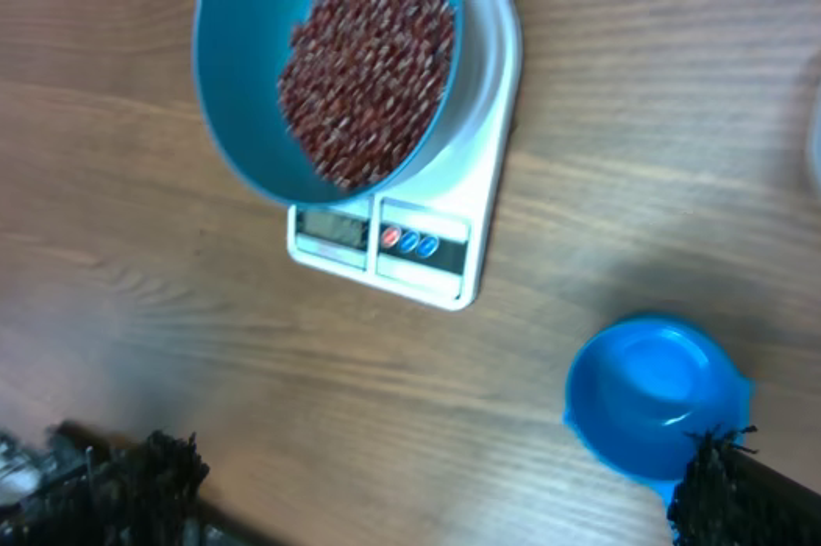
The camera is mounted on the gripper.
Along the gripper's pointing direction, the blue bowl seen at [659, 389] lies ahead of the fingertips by 17.1 centimeters.
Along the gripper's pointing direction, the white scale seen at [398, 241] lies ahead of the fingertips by 25.2 centimeters.
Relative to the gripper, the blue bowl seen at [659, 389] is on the right.
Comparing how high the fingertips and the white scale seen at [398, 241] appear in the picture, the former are lower.
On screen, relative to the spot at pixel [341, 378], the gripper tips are lower.
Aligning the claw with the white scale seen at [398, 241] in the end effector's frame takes 3.3 centimeters left and 4.8 centimeters down.
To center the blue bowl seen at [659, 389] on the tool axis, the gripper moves 12.4 centimeters right and 11.0 centimeters down.
